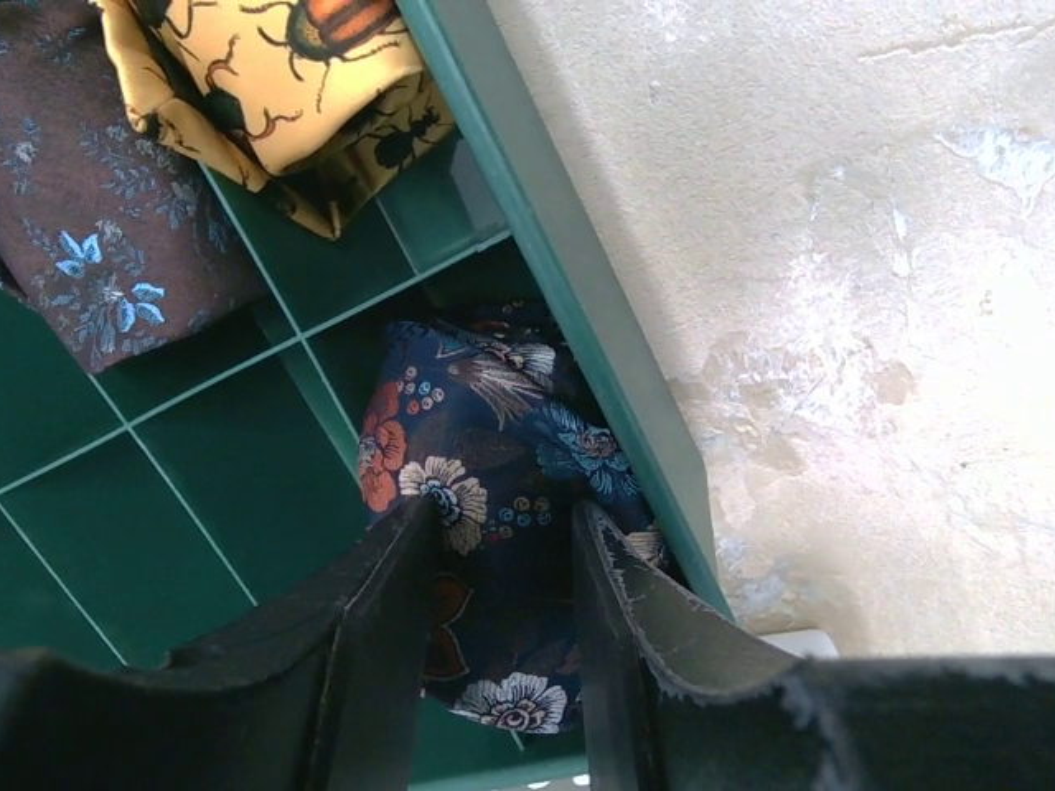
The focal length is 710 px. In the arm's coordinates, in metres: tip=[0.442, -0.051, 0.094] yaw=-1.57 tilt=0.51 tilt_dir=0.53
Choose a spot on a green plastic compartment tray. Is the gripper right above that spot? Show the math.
Green plastic compartment tray: at (76, 511)
Where the gripper would land: (504, 516)
Offset right in the picture ≈ -0.146 m
Offset up in the picture ≈ -0.039 m
Picture right, in the arm's axes = (cos(yaw), sin(yaw)) = (cos(-1.57), sin(-1.57)) = (0.001, -1.000)
Picture up, in the arm's axes = (-sin(yaw), cos(yaw)) = (1.000, 0.001)
Move = offset right * picture right + offset up * picture up = -0.146 * (0.001, -1.000) + (-0.039) * (1.000, 0.001) = (-0.039, 0.146) m
New position = tip + move = (0.442, -0.051) + (-0.039, 0.146) = (0.403, 0.095) m
Length of the move = sqrt((-0.039)^2 + 0.146^2) = 0.151 m
Lined up (within 0.02 m)? 0.151 >= 0.02, so no
